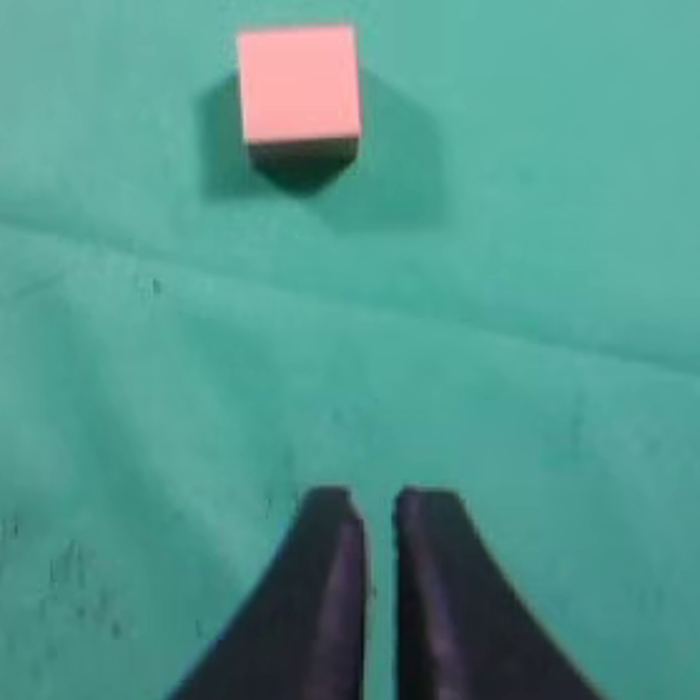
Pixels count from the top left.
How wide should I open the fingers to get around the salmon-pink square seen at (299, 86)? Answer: 3.0 centimeters
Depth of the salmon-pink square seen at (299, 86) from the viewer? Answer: 32.3 centimeters
